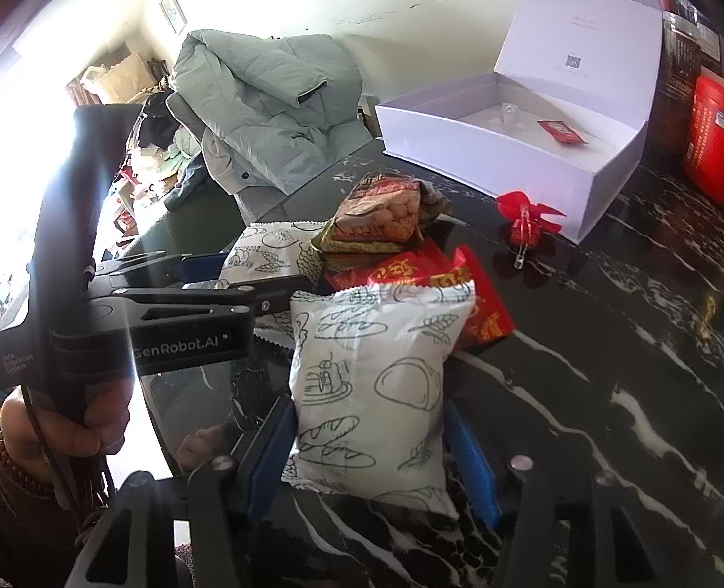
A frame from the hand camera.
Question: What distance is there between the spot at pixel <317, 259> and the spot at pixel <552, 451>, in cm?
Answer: Roughly 16.6 centimetres.

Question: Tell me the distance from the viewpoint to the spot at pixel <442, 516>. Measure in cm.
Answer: Roughly 10.6 centimetres.

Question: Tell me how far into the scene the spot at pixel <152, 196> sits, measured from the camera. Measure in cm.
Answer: Roughly 168.1 centimetres.

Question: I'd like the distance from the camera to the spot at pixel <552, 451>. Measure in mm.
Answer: Roughly 109 millimetres.

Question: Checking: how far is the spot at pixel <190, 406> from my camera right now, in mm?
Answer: Roughly 180 millimetres.

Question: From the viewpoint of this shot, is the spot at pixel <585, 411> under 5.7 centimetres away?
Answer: Nope.

